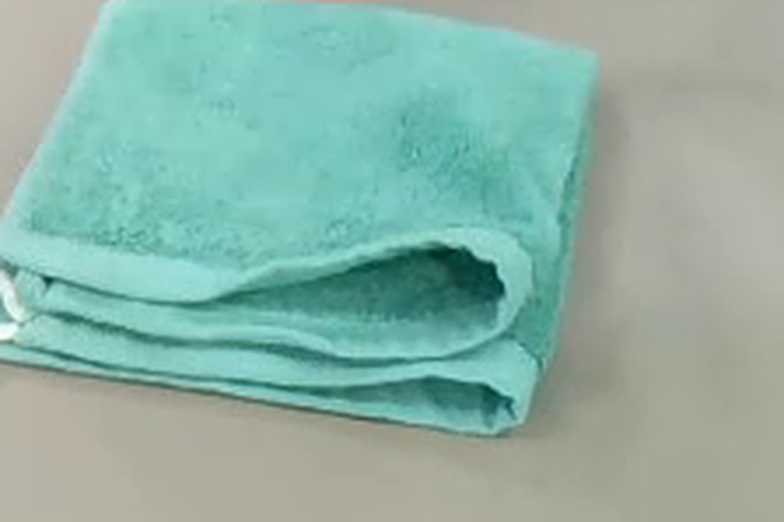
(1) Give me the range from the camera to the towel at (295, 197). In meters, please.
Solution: I'd say 0.406 m.
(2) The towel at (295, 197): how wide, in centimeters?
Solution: 18.2 cm or so.
